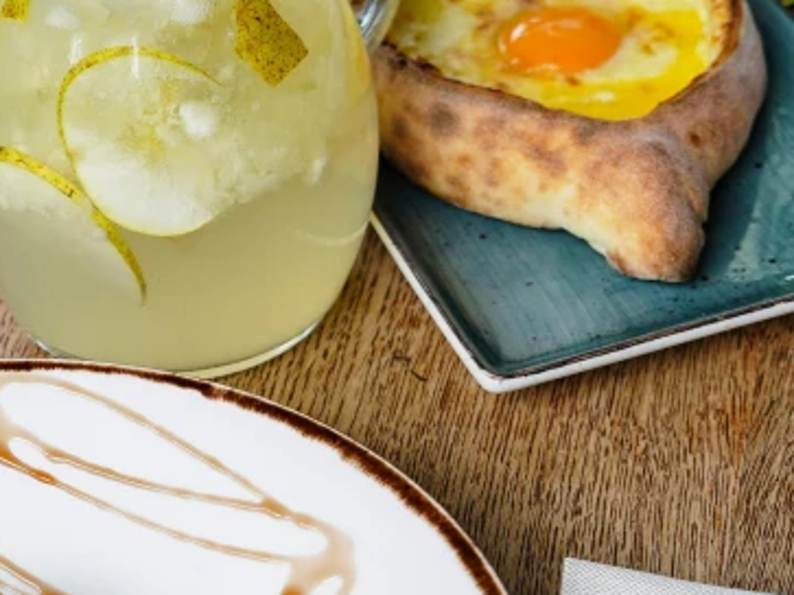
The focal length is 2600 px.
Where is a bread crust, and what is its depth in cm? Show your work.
Position in the image: (576, 149)
Edges: (383, 123), (746, 132)
Size in the image = √((746 − 383)² + (132 − 123)²) = 363 px
True size ≈ 12.0 cm
Distance from the camera = focal length × true size ÷ size in the image = 2600 × 12.0 ÷ 363 = 86.0 cm
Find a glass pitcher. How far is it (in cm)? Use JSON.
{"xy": [169, 18], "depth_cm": 74.3}
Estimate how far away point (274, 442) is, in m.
0.744
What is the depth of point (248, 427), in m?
0.749
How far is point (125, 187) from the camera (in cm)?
75.7
